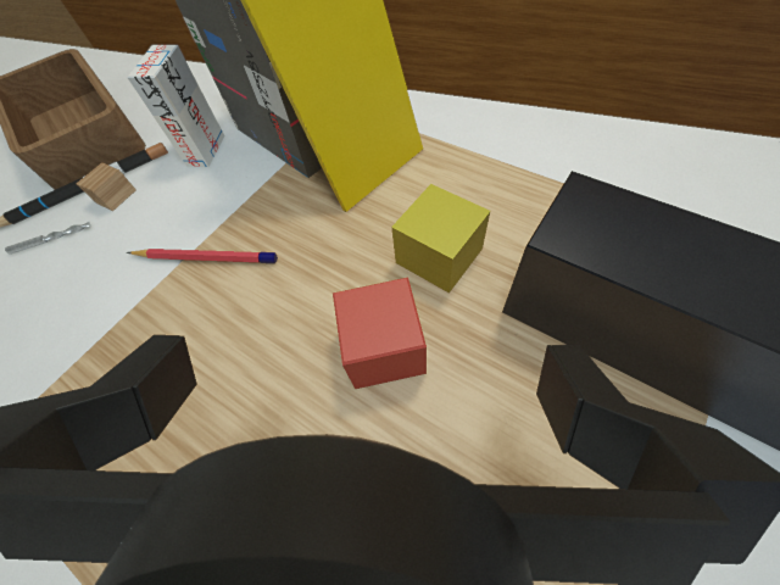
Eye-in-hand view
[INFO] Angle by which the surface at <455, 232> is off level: 0 deg
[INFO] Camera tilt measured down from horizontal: 59 deg
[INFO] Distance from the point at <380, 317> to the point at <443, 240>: 6.0 centimetres
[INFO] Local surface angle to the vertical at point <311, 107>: 19 deg
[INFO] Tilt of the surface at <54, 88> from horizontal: 90 deg
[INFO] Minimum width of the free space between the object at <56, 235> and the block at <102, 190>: 1.6 centimetres
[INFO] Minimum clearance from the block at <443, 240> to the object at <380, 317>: 2.4 centimetres
